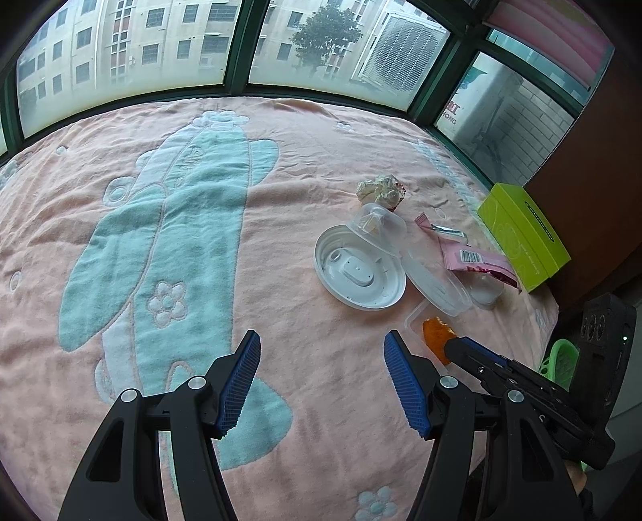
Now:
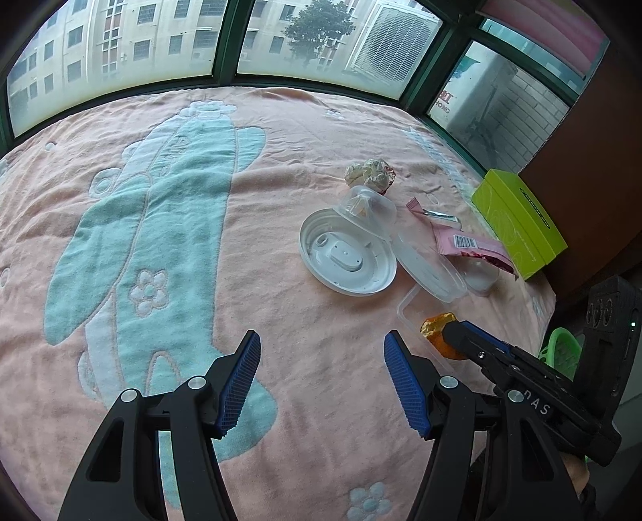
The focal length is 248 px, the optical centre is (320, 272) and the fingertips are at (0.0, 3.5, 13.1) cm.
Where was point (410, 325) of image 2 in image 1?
[416, 338]
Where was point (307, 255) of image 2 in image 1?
[321, 270]
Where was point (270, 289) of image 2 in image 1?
[286, 303]
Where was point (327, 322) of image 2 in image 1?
[339, 335]
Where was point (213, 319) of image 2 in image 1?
[231, 331]
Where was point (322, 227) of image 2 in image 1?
[335, 242]
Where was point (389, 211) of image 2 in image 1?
[399, 228]
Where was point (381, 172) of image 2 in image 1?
[392, 188]
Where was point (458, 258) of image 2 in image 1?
[464, 272]
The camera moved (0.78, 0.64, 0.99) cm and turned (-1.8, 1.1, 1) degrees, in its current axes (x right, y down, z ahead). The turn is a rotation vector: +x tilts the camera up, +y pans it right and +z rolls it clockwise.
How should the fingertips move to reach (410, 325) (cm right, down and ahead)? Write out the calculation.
In image 1: (416, 338)
Lens distortion: small
Without the rotation = (416, 338) rotated by (1.8, -1.1, -1) degrees = (411, 328)
Shift in y = 328 − 325 = 3 px, too small to triangulate
Depth ≈ 21.6 cm
Right of the camera ≈ 8.4 cm
Down from the camera ≈ 5.0 cm
Offset = (right, down, depth) − fingertips = (8.4, 5.0, 21.6) − (0.0, 3.5, 13.1) = (8.4, 1.5, 8.5) cm
Is that point where the fingertips would close? no
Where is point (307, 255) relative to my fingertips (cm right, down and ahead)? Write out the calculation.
In image 1: (321, 270)
Lens distortion: small
Without the rotation = (321, 270) rotated by (1.8, -1.1, -1) degrees = (316, 262)
Shift in x = 316 − 307 = 9 px, too small to triangulate
Depth ≈ 20.6 cm
Right of the camera = (x − centre x) × depth / focal length = (307 − 320) × 20.6 / 248 = -1.1 cm
Down from the camera = (y − centre y) × depth / focal length = (255 − 272) × 20.6 / 248 = -1.4 cm
Offset = (right, down, depth) − fingertips = (-1.1, -1.4, 20.6) − (0.0, 3.5, 13.1) = (-1.1, -4.9, 7.5) cm
Is that point where the fingertips would close? no
